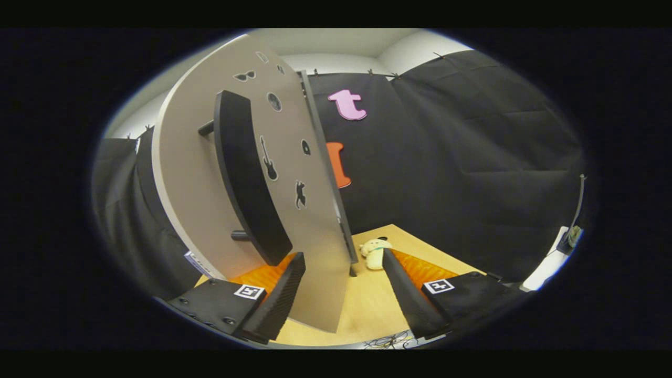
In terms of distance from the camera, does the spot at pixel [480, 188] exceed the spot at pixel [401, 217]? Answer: No.
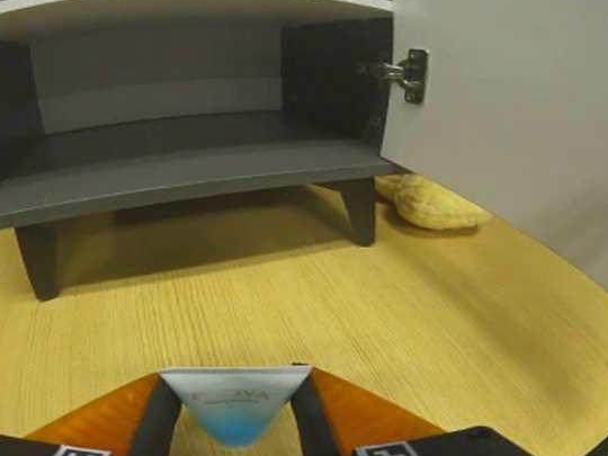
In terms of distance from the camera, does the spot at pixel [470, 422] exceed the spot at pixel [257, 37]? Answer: No.
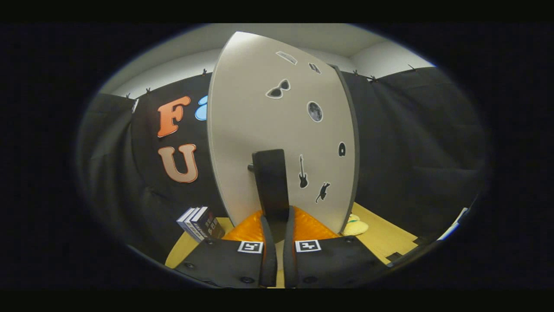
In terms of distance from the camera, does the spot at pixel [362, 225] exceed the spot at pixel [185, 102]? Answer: No.
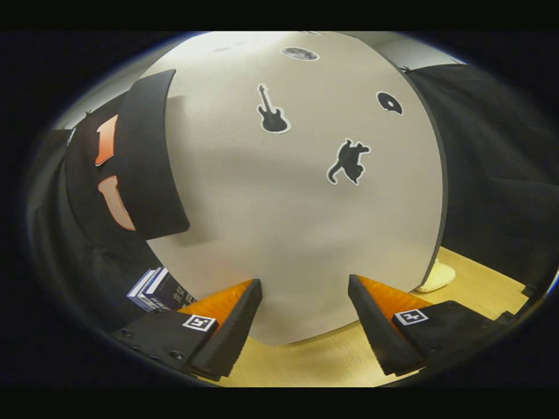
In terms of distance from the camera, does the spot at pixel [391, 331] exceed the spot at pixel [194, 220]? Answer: No.
